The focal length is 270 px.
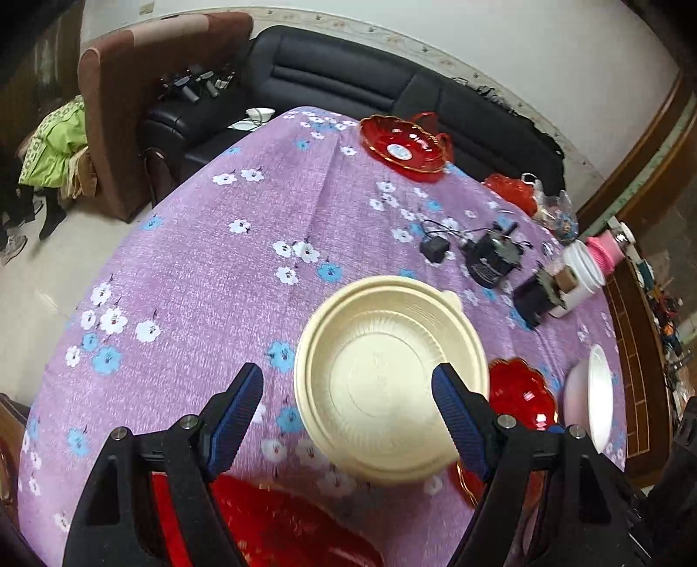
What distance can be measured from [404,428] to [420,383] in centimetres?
4.3

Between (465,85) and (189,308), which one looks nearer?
(189,308)

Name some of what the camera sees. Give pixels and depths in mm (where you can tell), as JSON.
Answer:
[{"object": "white bowl", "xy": [594, 394]}, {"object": "cream plastic bowl", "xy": [389, 374], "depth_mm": 216}, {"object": "red scalloped plate", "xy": [520, 394], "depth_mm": 232}, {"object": "black sofa", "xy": [348, 87], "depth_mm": 992}, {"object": "purple flowered tablecloth", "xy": [244, 261], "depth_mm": 227}]

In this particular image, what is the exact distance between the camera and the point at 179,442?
61 mm

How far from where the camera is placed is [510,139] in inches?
40.17

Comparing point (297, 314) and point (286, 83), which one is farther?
point (286, 83)

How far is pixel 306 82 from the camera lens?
98.5 centimetres

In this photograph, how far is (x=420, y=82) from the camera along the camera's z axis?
0.931 metres

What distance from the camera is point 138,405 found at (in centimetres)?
13.7

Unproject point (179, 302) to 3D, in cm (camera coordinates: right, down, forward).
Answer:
(-13.6, 0.7, 18.6)

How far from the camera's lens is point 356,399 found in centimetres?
19.9

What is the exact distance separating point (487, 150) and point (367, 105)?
2.090 ft

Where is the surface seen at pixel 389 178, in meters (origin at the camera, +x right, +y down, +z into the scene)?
(0.061, -0.171, 0.371)

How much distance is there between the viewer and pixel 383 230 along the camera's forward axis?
309mm

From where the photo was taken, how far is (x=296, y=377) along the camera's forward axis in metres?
0.150

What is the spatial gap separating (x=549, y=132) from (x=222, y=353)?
1.845 metres

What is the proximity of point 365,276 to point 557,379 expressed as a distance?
0.313m

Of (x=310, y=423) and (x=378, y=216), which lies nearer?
(x=310, y=423)
